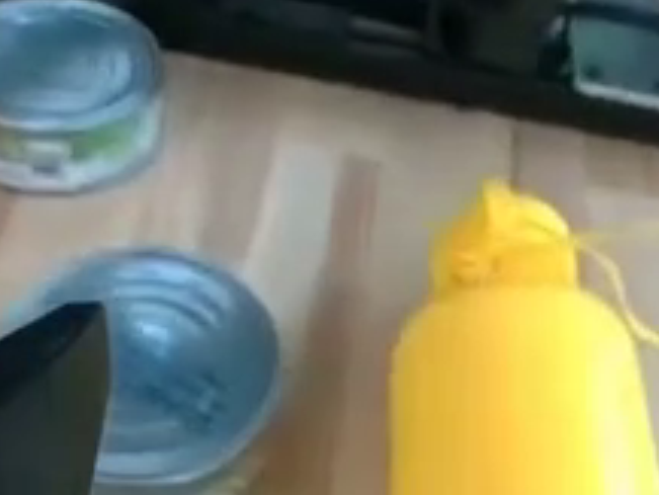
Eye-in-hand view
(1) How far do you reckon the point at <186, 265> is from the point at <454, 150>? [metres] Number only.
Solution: 0.155
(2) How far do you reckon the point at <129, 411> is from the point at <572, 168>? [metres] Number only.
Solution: 0.231
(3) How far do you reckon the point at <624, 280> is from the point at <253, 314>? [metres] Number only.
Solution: 0.158
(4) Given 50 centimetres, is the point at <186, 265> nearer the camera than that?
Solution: yes
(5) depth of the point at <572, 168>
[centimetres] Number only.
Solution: 42.5
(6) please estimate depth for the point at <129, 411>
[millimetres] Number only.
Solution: 279
